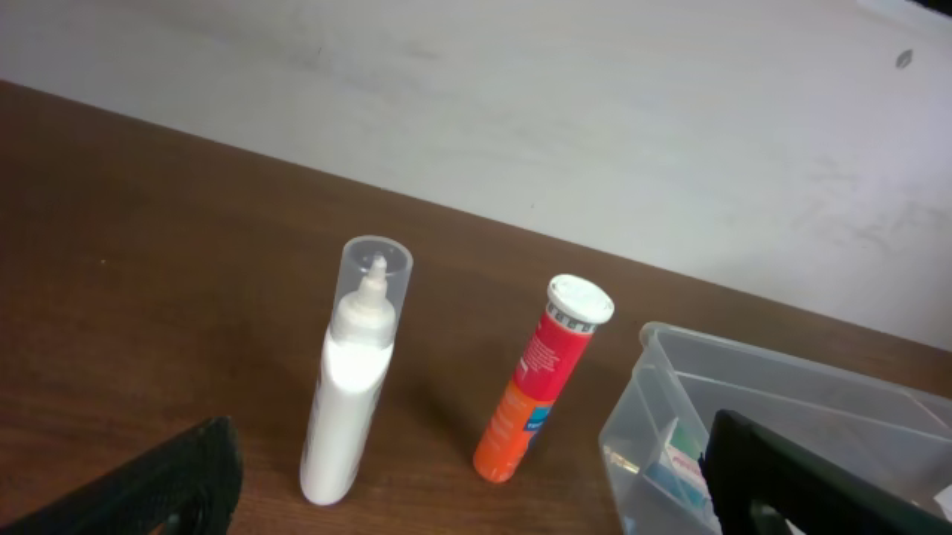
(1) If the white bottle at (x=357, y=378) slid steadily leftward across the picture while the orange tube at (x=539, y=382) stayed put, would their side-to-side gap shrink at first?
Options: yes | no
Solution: no
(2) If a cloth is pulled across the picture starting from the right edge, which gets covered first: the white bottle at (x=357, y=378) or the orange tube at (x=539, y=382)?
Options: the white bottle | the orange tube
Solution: the orange tube
